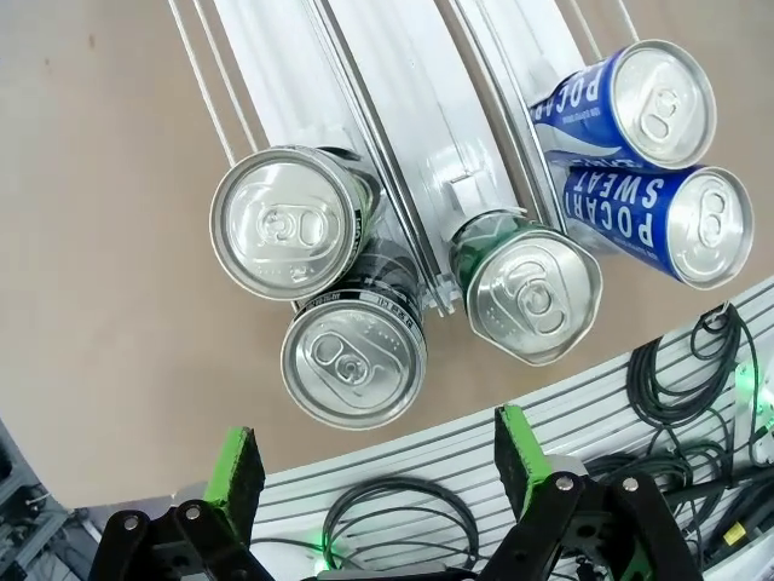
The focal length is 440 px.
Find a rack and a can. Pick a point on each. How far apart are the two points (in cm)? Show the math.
Rack: pixel (426, 85), depth ≈ 25.7 cm
Can: pixel (530, 285), depth ≈ 15.2 cm
Offset across the image ≈ 13.2 cm
Depth offset = 25.7 - 15.2 = 10.5 cm
Total distance = √(offset across the image² + depth offset²) = √(13.2² + 10.5²) = 16.9 cm
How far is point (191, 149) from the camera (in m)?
0.283
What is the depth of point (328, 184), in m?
0.142
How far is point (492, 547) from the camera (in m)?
0.548
